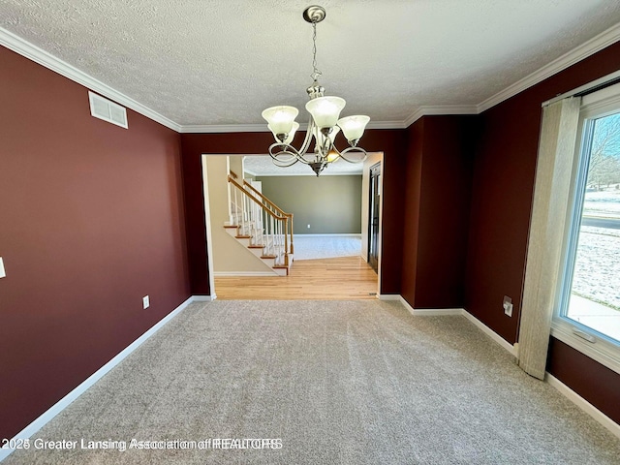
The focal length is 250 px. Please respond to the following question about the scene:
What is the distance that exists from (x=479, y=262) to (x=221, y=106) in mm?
3238

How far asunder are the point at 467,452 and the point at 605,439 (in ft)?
2.82

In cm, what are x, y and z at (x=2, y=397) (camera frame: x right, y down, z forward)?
(-173, 93, 141)

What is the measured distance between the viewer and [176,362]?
2.23 metres

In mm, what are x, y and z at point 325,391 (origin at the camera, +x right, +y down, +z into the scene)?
(119, 1182, 1861)

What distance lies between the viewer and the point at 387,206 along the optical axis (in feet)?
11.2

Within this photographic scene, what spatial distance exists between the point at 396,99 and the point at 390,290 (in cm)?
241

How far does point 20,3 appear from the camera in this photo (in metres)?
1.22

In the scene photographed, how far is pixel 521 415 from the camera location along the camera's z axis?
1643mm

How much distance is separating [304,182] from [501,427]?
8447mm

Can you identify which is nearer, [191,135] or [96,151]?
[96,151]

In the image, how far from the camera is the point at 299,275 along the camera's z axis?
4.92 meters

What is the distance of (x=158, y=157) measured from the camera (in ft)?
9.45

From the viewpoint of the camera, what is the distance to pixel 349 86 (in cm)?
218

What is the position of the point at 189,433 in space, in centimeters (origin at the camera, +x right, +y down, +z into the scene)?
(-74, 124, 154)

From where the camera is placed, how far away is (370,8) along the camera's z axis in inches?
50.5

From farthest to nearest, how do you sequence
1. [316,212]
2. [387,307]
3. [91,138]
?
[316,212], [387,307], [91,138]

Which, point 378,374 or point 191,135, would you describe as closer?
point 378,374

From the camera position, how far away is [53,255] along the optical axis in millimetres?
1701

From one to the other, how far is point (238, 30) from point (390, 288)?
3270 millimetres

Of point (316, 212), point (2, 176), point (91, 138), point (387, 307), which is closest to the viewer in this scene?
point (2, 176)

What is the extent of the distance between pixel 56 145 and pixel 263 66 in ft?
5.08

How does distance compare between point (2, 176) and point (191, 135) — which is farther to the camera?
point (191, 135)
